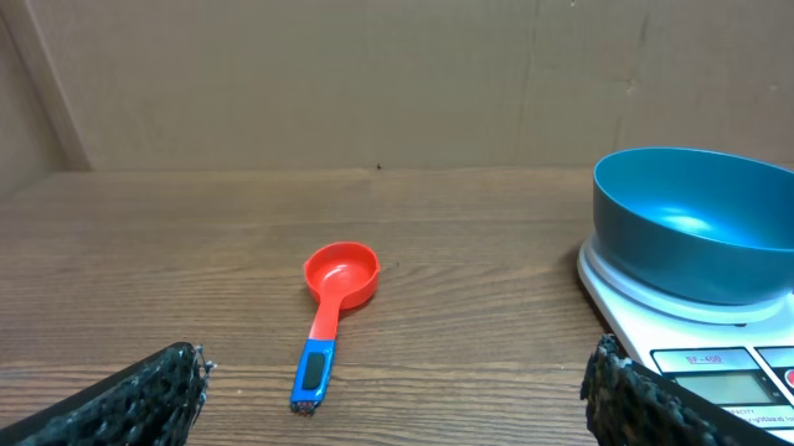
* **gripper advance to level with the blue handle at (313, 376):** 5.1 inches.
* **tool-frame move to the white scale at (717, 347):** 8.7 inches right, 5.0 inches down, 5.5 inches forward.
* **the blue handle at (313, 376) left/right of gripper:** Left.
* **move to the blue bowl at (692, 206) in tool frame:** 10.9 inches right, 3.1 inches down, 10.8 inches forward.
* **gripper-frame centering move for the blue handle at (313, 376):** 2.3 inches left, 5.5 inches down.
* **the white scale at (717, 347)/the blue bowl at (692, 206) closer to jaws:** The white scale.
